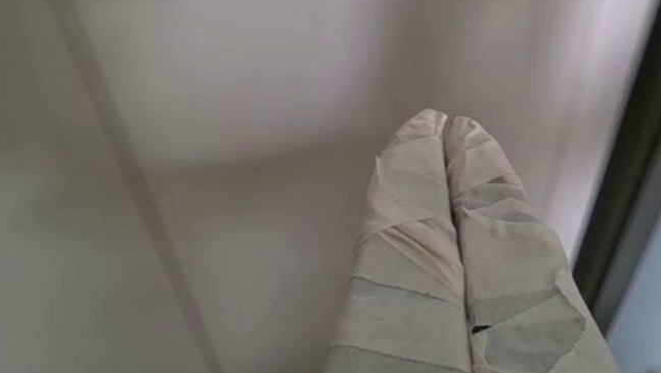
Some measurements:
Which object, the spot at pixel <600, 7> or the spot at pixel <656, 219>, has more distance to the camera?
the spot at pixel <656, 219>
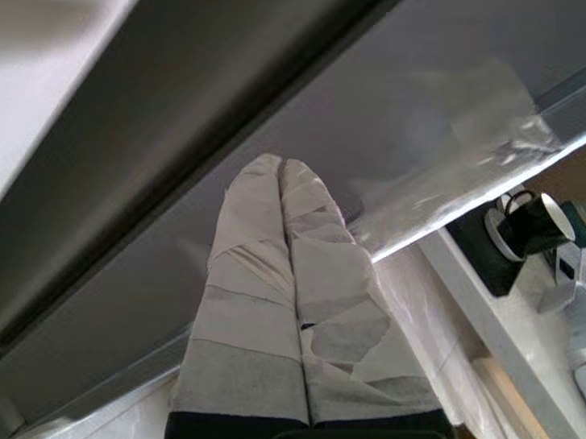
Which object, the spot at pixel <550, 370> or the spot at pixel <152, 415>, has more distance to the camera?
the spot at pixel <152, 415>
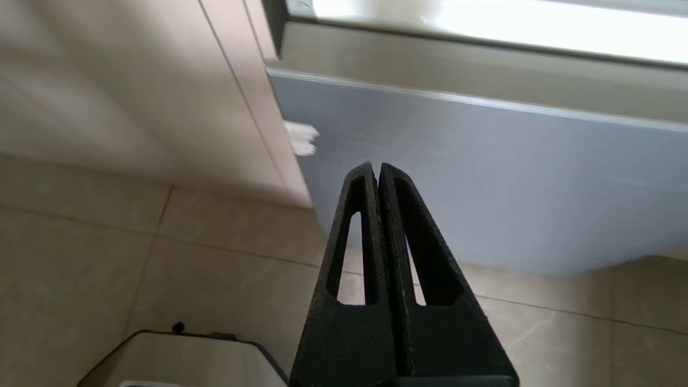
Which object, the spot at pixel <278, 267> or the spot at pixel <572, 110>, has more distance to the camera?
the spot at pixel <278, 267>
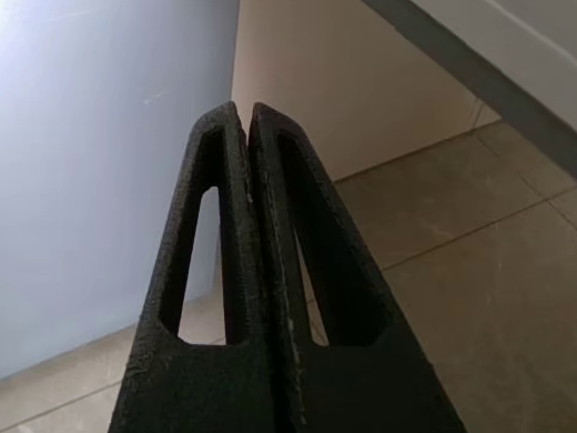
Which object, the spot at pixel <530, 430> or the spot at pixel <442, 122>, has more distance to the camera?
the spot at pixel <442, 122>
